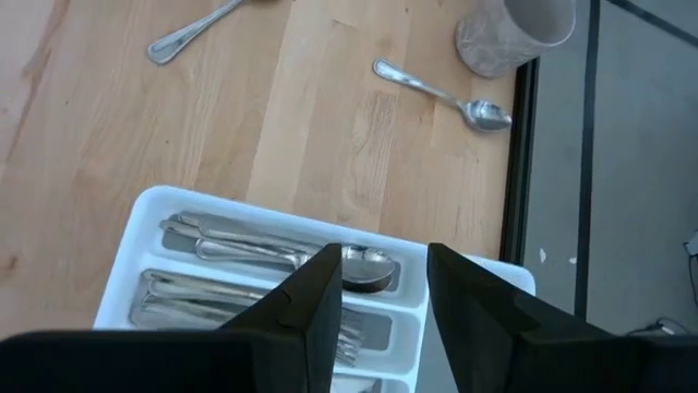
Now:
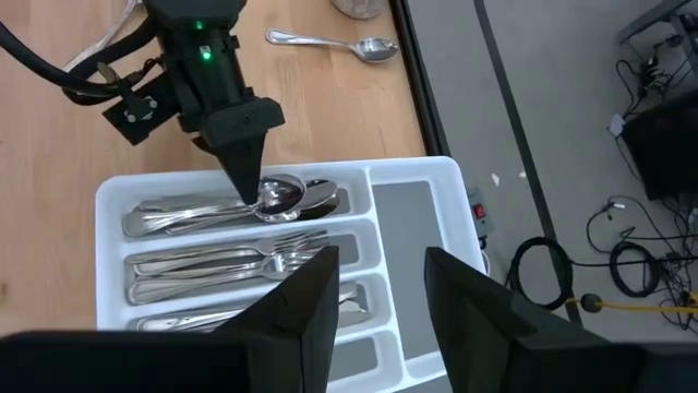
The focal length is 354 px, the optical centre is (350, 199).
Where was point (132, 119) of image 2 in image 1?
moved
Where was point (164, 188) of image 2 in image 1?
[209, 209]
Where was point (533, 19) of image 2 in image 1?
[644, 103]
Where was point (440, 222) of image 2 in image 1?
hidden
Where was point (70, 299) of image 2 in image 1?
[73, 293]
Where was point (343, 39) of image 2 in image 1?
[453, 93]
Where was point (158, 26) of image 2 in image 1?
moved
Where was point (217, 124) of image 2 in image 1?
moved
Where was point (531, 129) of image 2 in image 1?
[599, 217]
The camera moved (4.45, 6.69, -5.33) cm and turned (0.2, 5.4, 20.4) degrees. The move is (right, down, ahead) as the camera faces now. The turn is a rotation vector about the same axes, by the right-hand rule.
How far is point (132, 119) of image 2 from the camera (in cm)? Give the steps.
Same point in image 1: it moved, so can't triangulate
Depth by eye ≈ 26.7 cm
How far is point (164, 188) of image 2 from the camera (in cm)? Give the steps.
Same point in image 1: (209, 209)
Lens distortion: small
Corrected for the turn = (209, 209) rotated by (-0.2, -5.4, -20.4) degrees = (183, 267)
Parallax in y = 267 − 188 = 79 px
Pixels from centre = 267 − 199 = 68 px
Depth = (focal length × move down − pixels from centre × move ahead) ÷ parallax = (354 × 6.69 − 68 × (-5.33)) ÷ 79 = (2368.26 − (-362.44)) ÷ 79 = 2730.7 ÷ 79 = 34.6 cm
